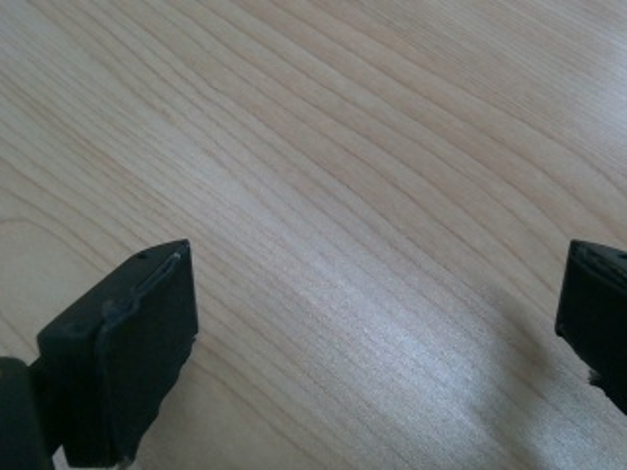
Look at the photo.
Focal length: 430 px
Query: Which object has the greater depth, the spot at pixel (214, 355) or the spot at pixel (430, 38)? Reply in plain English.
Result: Of the spot at pixel (214, 355) and the spot at pixel (430, 38), the one sitting further away is the spot at pixel (430, 38).
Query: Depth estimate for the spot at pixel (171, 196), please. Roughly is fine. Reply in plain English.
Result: The spot at pixel (171, 196) appears at a camera distance of 13 cm.
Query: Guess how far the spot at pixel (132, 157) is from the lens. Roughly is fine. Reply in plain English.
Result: The spot at pixel (132, 157) is at a depth of 13 cm.
